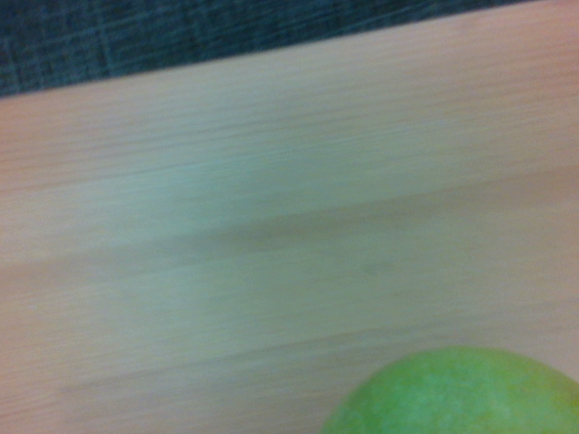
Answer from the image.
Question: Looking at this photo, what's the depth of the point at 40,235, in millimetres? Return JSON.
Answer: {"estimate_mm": 257}

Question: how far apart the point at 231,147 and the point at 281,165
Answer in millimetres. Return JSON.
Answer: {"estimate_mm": 22}

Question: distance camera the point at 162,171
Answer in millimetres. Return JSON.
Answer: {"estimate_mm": 256}

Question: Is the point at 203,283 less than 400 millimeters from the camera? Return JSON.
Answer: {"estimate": true}

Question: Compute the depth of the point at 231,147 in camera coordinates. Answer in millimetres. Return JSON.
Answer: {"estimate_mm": 258}

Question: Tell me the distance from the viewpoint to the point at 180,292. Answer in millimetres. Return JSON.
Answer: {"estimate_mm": 258}

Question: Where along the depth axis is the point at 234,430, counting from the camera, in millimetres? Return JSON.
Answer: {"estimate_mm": 266}

